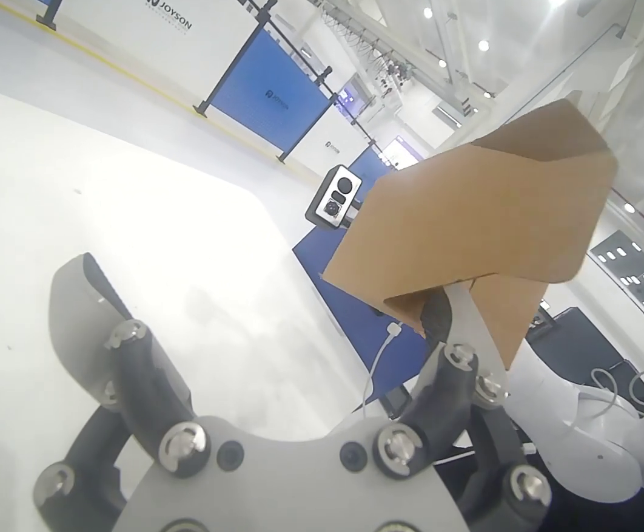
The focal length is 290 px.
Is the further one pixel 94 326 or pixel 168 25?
pixel 168 25

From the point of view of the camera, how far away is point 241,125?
343.9 centimetres

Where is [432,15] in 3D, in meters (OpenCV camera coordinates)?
(1.962, -4.405, 4.914)

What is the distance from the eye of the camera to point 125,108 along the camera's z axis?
2.00 meters

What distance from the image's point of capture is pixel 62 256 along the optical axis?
11.16 inches

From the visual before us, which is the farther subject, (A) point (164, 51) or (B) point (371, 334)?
(A) point (164, 51)

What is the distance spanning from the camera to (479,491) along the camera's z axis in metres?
0.07

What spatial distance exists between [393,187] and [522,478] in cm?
14.7

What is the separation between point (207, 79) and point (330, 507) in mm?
3660

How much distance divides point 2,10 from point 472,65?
6.97 meters

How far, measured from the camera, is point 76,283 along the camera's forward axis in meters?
0.07

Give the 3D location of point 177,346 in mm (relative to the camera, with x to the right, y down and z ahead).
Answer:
(-168, 95, 327)

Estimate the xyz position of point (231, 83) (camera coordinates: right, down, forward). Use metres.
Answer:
(-0.984, -2.006, 3.006)

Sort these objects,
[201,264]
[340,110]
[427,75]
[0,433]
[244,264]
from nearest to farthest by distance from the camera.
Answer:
[0,433] < [201,264] < [244,264] < [340,110] < [427,75]

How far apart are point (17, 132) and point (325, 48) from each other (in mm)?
6554

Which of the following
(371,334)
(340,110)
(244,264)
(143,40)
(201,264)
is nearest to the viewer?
(201,264)

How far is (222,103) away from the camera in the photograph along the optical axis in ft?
10.28

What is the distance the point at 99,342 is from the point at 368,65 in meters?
7.20

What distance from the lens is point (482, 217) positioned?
0.413 ft

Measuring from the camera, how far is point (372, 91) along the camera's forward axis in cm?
607.3

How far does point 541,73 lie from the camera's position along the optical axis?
489.5 cm

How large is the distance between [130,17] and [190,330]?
313.9 centimetres

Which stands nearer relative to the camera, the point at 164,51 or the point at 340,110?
the point at 164,51
